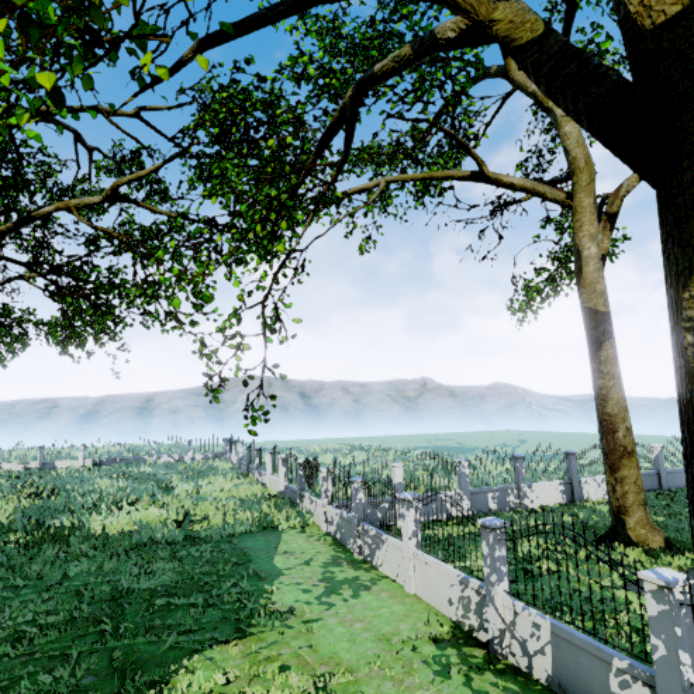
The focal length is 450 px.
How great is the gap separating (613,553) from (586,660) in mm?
8729

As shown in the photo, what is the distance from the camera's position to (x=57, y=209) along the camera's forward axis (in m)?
14.4

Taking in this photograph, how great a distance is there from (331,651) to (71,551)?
34.4ft

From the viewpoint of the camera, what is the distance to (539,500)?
21483mm

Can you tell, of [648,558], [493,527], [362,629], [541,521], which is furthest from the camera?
[541,521]

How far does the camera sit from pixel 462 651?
8.60 meters

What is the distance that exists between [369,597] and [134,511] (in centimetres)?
1270

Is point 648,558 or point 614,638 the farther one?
point 648,558

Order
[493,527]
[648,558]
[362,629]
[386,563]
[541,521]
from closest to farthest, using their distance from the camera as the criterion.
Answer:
[493,527]
[362,629]
[386,563]
[648,558]
[541,521]

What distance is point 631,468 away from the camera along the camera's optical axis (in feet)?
50.6

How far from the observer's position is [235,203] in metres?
15.3

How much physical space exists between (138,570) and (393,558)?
739 cm

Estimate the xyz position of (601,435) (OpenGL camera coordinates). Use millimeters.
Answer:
(8734, -3071, -16002)

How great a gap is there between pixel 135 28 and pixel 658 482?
29442 millimetres

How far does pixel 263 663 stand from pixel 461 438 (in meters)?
70.4

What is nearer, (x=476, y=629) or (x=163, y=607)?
(x=476, y=629)

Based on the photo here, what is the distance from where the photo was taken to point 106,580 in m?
12.2

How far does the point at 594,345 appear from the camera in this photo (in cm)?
1600

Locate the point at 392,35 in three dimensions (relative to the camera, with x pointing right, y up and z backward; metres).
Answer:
(1.33, 9.52, -13.87)

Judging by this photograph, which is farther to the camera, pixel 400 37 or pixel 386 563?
pixel 400 37

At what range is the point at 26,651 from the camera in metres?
8.48

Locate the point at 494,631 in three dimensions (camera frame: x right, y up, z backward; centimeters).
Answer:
(274, -534, -860)

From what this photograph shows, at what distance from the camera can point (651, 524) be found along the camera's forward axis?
603 inches
